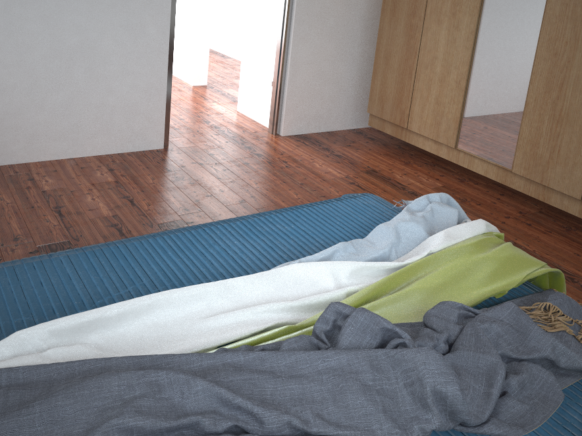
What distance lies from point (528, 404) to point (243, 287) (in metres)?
0.79

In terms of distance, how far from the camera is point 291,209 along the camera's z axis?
8.03 feet

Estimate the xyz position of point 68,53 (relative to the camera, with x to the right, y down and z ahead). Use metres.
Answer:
(-1.28, -0.94, 3.23)

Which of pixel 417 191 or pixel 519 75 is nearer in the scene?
pixel 519 75

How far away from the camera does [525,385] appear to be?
1458 mm

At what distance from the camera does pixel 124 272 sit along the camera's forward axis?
189 centimetres

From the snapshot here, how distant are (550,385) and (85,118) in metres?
2.90

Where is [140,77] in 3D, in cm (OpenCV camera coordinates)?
(-94, -87, 353)

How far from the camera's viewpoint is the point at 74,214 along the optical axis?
287 centimetres

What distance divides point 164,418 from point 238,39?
636 cm

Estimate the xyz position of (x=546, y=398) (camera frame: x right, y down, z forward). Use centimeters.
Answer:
(61, 42, 145)

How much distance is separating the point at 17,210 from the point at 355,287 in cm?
185

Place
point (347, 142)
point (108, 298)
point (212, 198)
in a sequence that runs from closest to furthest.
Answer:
point (108, 298)
point (212, 198)
point (347, 142)

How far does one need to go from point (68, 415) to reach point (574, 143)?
2.79 m

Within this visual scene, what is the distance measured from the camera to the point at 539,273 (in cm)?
199

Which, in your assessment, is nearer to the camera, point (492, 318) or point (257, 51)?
point (492, 318)

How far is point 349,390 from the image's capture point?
1.28 metres

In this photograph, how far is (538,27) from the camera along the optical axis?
306 cm

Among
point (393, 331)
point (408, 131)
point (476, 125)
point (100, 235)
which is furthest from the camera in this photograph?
point (408, 131)

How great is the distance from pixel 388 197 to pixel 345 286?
5.47 ft

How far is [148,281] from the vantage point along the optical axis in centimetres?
186

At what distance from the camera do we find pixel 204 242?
212cm
